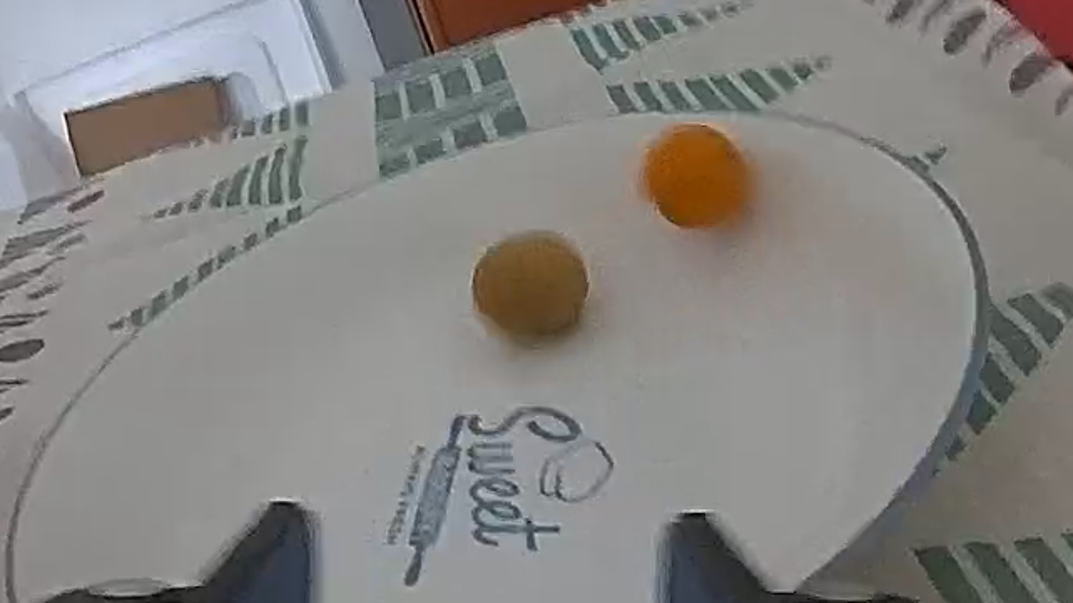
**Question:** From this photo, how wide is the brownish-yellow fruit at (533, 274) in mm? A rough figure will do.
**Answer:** 28 mm.

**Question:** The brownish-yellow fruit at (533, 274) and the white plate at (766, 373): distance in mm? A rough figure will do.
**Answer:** 67 mm.

